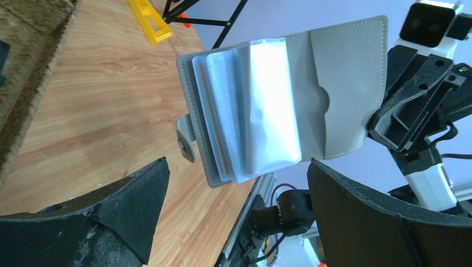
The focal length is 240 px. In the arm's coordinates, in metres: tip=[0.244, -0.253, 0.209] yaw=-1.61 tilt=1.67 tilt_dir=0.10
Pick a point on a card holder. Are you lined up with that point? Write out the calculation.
Card holder: pixel (344, 83)
Spot straight below the gripper: (60, 244)
Offset right in the picture ~ 0.025 m
Offset up in the picture ~ 0.059 m
Picture right, in the arm's axes = (cos(yaw), sin(yaw)) = (cos(-1.61), sin(-1.61)) = (-0.039, -0.999)
Picture up, in the arm's axes = (-sin(yaw), cos(yaw)) = (0.999, -0.039)
Move = offset right * picture right + offset up * picture up = 0.025 * (-0.039, -0.999) + 0.059 * (0.999, -0.039) = (0.058, -0.027) m
Goal = tip + move = (0.244, -0.253) + (0.058, -0.027) = (0.302, -0.280) m
Length of the move = sqrt(0.058**2 + (-0.027)**2) = 0.064 m
Lined up (within 0.02 m)? 0.064 >= 0.02, so no
